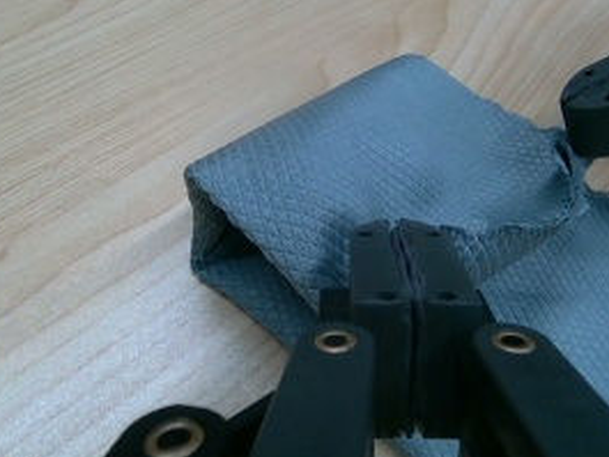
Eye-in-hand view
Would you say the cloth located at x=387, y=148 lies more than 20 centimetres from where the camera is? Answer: no
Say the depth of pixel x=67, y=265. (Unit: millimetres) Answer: 145 millimetres
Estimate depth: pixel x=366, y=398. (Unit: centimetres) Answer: 6.0 centimetres
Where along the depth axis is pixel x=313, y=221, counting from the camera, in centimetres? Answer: 10.5 centimetres
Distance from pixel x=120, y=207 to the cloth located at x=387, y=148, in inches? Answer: 3.3 inches
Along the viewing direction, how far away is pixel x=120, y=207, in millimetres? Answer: 158 millimetres
